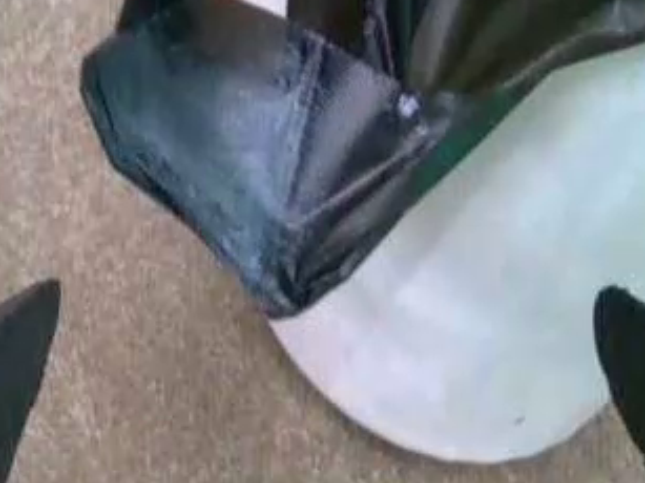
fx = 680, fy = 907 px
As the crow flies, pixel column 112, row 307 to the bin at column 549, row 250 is 19.6 centimeters.
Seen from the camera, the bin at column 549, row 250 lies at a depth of 21.6 centimeters.
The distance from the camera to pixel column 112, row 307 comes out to 31.4 centimeters.
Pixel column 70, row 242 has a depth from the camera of 32.8 centimeters.
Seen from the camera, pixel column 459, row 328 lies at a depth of 24.7 centimeters.
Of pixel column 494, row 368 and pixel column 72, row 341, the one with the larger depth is pixel column 72, row 341.
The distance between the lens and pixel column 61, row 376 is 29.0 centimeters.
